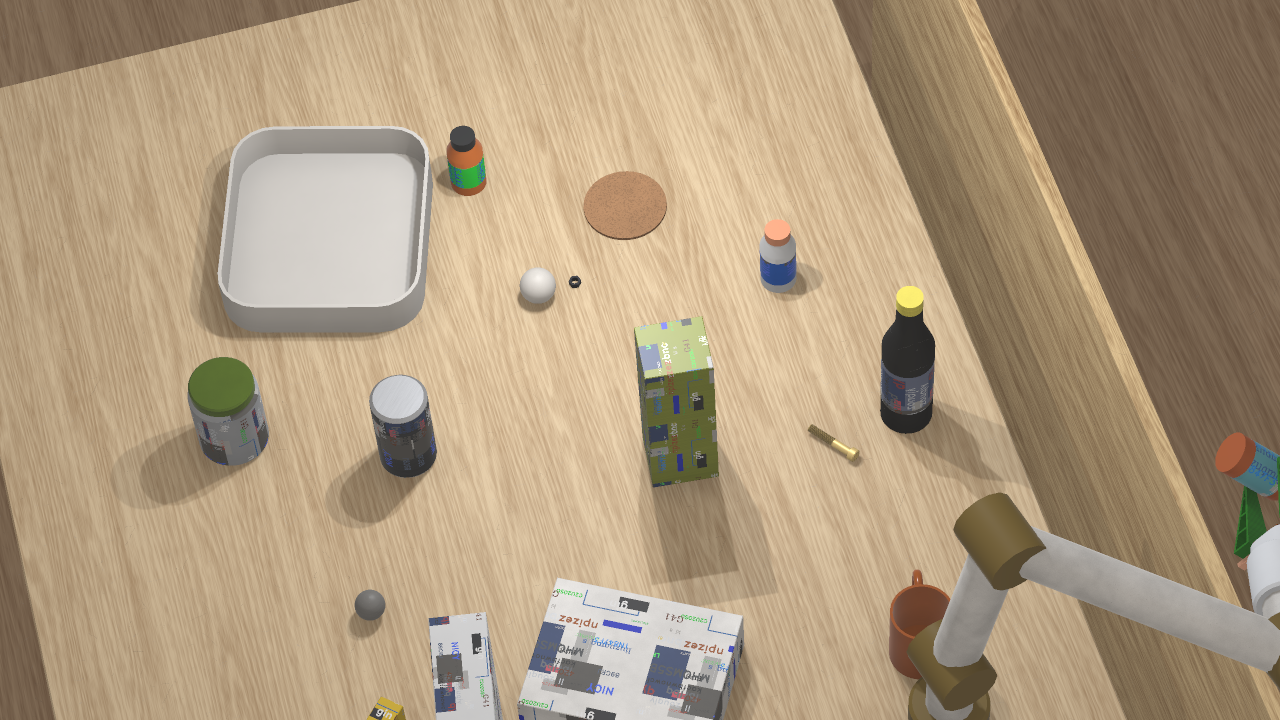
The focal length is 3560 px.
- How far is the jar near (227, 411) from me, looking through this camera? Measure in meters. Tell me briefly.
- About 4.01 metres from the camera.
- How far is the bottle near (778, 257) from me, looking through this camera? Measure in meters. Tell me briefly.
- About 4.15 metres from the camera.
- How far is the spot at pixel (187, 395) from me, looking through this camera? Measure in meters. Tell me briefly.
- About 4.05 metres from the camera.
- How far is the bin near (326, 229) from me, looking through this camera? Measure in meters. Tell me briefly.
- About 4.29 metres from the camera.
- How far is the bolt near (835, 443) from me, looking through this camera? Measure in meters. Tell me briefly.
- About 4.07 metres from the camera.
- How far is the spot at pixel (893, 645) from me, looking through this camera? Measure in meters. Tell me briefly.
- About 3.89 metres from the camera.
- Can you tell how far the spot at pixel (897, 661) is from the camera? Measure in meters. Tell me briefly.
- 3.90 metres or so.
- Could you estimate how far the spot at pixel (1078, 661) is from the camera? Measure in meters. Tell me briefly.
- 3.91 metres or so.
